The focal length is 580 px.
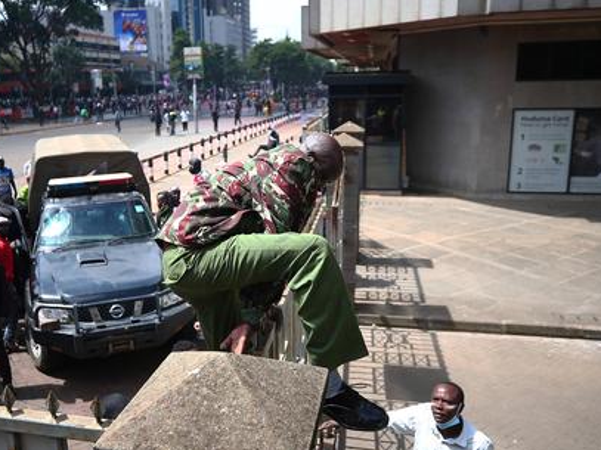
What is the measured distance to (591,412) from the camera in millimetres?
6039

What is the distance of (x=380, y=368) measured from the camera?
22.6ft

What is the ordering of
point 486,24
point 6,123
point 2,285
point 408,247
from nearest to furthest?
point 2,285 → point 408,247 → point 486,24 → point 6,123

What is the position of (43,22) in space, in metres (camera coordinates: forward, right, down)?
(54.96, -25.50, -20.13)

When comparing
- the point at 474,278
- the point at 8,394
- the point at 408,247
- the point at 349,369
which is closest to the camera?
the point at 8,394

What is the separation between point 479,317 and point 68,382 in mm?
5285

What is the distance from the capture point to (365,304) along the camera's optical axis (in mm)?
8404

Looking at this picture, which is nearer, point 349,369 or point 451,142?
point 349,369

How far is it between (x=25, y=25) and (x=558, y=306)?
51.7 m

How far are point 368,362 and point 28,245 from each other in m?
5.83

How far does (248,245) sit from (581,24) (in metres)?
14.7

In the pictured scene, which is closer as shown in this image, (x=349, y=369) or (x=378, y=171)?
(x=349, y=369)

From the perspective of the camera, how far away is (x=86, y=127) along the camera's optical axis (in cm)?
4286

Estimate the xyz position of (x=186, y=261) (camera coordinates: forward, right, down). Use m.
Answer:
(2.31, -0.46, 0.15)

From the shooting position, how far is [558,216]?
46.2 ft

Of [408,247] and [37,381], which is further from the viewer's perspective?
[408,247]

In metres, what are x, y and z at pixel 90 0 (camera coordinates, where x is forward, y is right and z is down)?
(51.44, -19.33, -20.74)

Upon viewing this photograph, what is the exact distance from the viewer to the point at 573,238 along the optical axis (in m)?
12.2

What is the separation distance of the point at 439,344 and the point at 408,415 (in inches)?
153

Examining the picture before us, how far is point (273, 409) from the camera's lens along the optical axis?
156cm

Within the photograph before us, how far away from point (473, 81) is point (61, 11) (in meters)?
46.1

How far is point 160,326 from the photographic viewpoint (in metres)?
5.99

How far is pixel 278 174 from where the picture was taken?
2.52 metres
